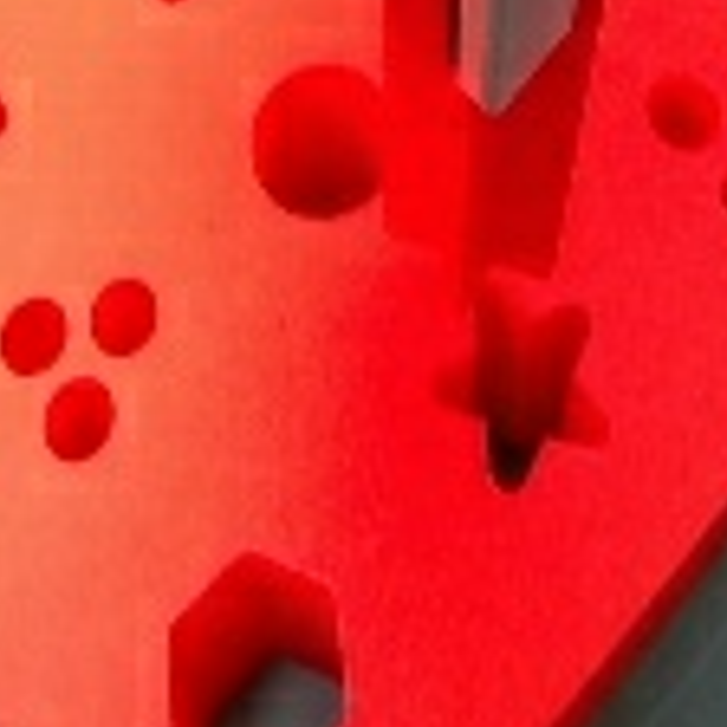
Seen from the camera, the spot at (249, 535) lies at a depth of 20.9 centimeters.
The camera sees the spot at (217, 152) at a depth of 24.4 centimeters.
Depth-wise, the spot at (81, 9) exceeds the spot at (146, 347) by 3.8 centimeters.
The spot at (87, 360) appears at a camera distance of 22.4 centimeters.
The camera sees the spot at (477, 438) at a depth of 21.4 centimeters.
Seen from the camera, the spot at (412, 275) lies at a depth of 22.9 centimeters.
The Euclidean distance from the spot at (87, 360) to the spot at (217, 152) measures 4.9 centimeters.
